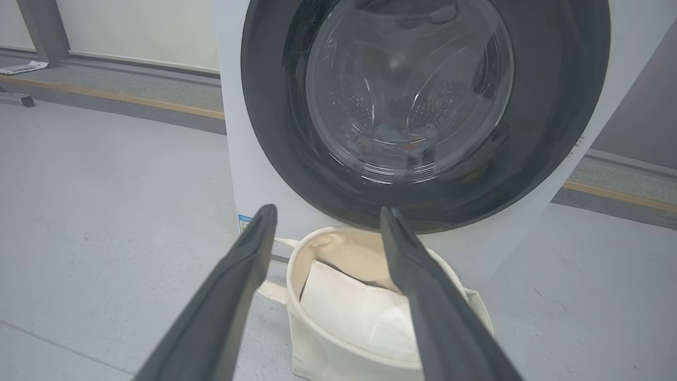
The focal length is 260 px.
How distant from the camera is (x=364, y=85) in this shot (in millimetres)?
429

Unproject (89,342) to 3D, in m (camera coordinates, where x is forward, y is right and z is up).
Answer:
(0.513, -0.517, -0.330)

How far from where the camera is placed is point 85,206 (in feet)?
2.730

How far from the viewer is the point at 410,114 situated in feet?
1.444

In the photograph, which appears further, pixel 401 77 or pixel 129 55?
pixel 129 55

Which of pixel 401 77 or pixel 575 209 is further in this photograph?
pixel 575 209

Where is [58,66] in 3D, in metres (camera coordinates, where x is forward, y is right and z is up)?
(1.512, -1.722, 0.728)

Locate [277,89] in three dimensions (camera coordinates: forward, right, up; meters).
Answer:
(0.410, -0.094, 0.149)

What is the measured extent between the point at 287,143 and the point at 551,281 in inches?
33.30

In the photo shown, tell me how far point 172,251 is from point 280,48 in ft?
2.121

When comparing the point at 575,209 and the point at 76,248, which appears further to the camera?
the point at 575,209

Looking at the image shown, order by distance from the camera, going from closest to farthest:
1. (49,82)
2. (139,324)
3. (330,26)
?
(330,26) < (139,324) < (49,82)

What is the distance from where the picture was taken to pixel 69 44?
1516mm

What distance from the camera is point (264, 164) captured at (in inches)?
20.71

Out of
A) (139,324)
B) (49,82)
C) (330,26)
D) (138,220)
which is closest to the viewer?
(330,26)

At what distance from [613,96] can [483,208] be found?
23.1cm

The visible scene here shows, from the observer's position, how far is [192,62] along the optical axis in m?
1.477

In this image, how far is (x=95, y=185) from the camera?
91.8 cm

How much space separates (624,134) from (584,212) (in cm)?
57.6

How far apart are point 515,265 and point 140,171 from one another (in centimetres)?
137.2

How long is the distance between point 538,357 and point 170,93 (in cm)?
179.7

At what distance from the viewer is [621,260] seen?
0.836 m

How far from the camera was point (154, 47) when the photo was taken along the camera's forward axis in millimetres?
1454
